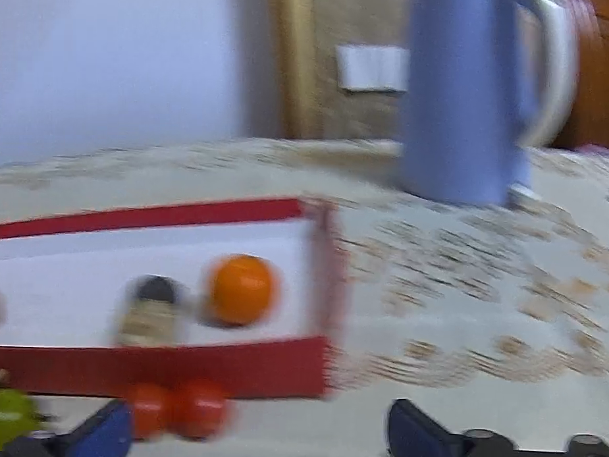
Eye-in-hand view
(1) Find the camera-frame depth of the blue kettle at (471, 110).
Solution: Around 0.399 m
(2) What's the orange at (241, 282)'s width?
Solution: Around 0.037 m
